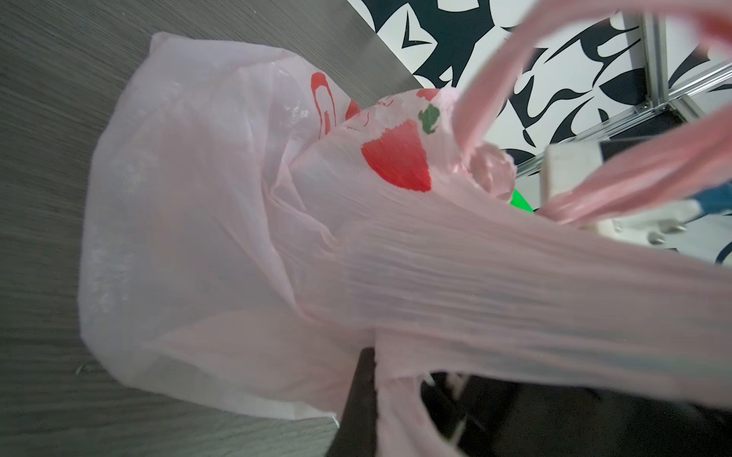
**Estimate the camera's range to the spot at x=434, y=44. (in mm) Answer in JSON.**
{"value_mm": 598}

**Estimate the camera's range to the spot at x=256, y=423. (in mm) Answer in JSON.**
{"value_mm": 158}

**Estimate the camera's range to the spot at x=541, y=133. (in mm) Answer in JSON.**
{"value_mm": 831}

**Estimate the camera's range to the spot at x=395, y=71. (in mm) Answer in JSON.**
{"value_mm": 536}

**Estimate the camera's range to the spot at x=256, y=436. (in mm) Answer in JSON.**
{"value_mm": 156}

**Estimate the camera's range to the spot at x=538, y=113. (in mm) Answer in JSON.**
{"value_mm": 767}

